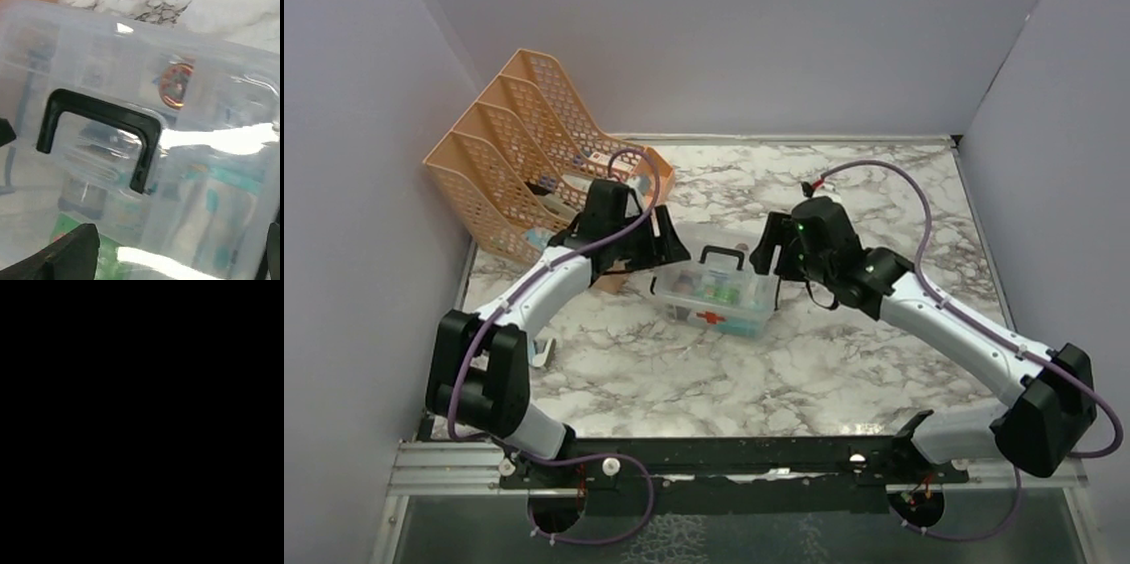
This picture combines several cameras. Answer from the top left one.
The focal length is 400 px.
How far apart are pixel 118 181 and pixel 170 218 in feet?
0.120

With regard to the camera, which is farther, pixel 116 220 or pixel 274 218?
pixel 116 220

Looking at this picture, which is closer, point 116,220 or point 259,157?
point 259,157

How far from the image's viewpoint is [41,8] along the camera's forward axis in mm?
255

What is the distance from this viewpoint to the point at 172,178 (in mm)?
202

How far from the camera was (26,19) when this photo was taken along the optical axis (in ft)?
0.851

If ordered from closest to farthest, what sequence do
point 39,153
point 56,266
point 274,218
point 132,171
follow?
point 56,266, point 274,218, point 132,171, point 39,153

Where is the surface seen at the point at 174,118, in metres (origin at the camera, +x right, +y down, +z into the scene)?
(0.018, -0.011, 0.203)

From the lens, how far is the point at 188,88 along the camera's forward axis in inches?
7.90

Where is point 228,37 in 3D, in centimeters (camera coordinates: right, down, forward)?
(7.3, -8.4, 33.1)

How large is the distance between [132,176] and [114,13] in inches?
8.83

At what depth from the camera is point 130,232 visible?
0.213 metres

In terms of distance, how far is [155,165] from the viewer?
0.207 m

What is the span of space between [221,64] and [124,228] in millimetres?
99

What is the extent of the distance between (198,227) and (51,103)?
0.113 meters

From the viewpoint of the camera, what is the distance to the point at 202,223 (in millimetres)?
192

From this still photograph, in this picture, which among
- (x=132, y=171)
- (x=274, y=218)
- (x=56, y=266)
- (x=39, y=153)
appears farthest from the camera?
(x=39, y=153)

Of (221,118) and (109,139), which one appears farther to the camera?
(109,139)

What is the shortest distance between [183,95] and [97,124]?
0.054 m

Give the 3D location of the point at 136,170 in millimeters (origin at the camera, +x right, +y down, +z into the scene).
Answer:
(-2, 16, 212)

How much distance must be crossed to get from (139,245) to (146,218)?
16 millimetres

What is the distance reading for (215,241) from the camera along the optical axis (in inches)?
7.42

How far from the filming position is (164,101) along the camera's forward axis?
20.7 centimetres
